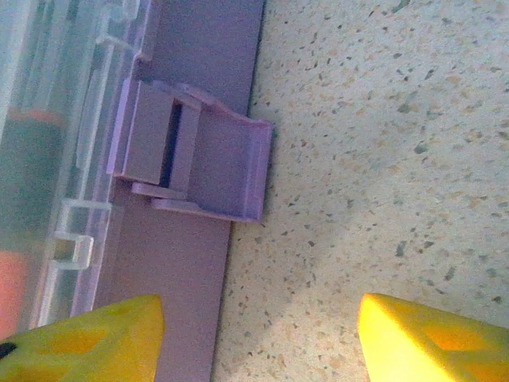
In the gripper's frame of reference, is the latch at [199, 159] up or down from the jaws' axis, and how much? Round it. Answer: 0.03 meters up.
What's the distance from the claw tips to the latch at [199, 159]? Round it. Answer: 0.07 meters.
